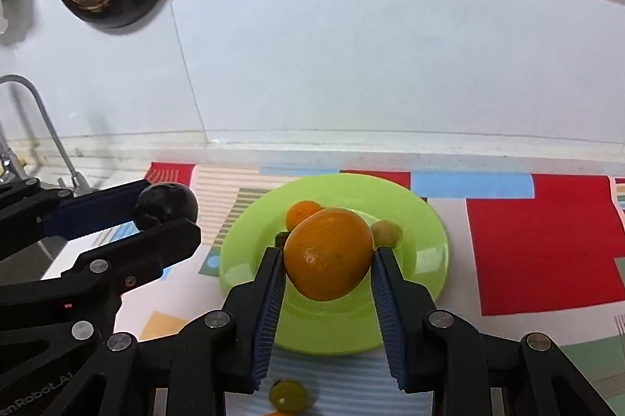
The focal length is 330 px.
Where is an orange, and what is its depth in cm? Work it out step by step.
Position in the image: (330, 247)
Opposite edges: (289, 278), (370, 230)
Apparent size = √((370 - 289)² + (278 - 230)²) = 94 px
Real size ≈ 3.4 cm
Distance = focal length × real size / apparent size = 330 × 3.4 / 94 = 11.9 cm
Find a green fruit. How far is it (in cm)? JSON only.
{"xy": [288, 396], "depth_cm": 19.4}
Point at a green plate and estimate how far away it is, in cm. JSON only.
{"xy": [342, 325], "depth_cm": 25.1}
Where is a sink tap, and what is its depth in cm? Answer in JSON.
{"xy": [80, 186], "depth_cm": 42.3}
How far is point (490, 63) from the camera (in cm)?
31.5
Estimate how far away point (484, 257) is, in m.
0.299
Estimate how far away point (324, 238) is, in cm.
11.3
